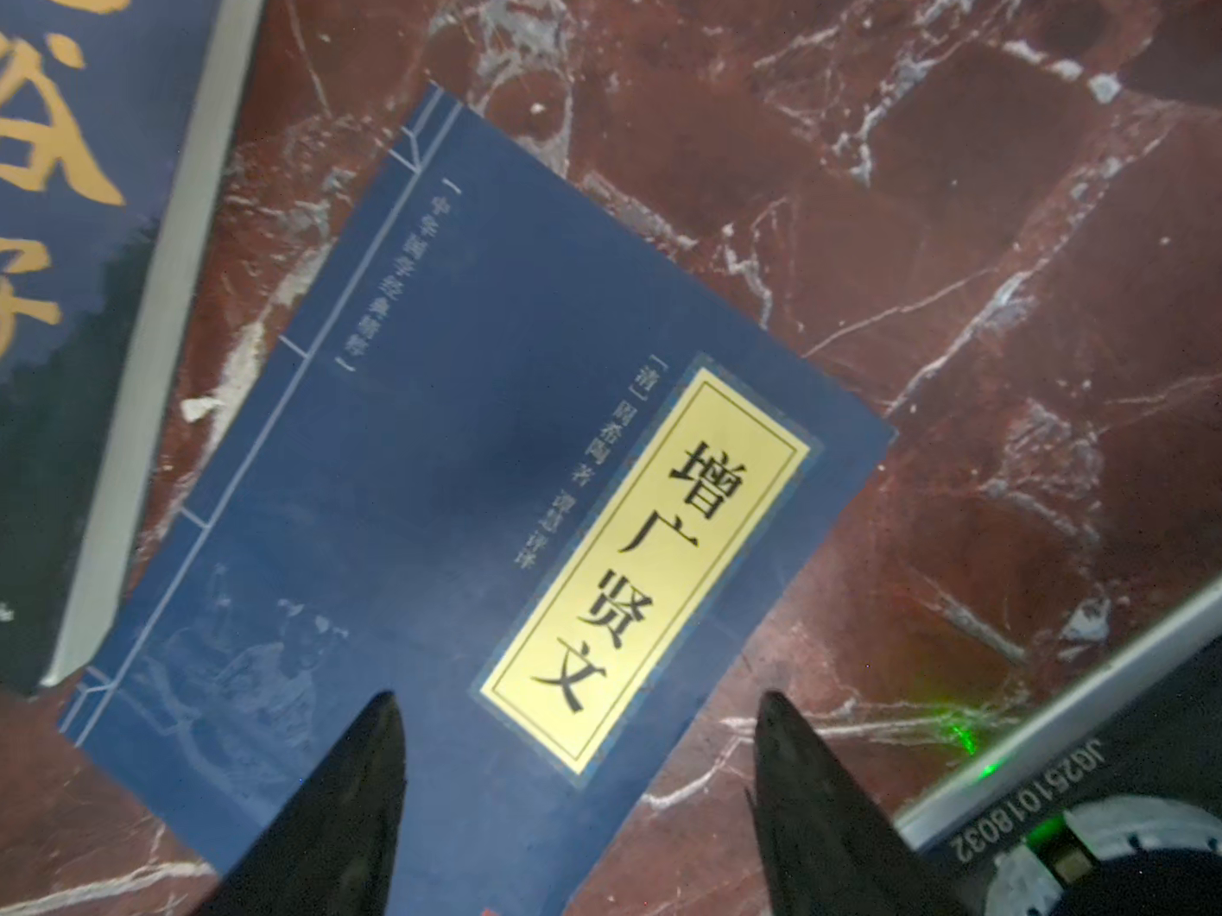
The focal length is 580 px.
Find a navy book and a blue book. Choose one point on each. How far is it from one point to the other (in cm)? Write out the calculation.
Navy book: at (10, 33), depth ≈ 13.1 cm
Blue book: at (528, 478), depth ≈ 14.1 cm
Difference in the image plane ≈ 15.0 cm
Depth difference = 14.1 − 13.1 = 1.0 cm
Distance = √(difference in the image plane² + depth difference²) = √(15.0² + 1.0²) = 15.0 cm
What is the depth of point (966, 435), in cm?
14.5
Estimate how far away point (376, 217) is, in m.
0.137
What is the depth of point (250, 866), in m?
0.063
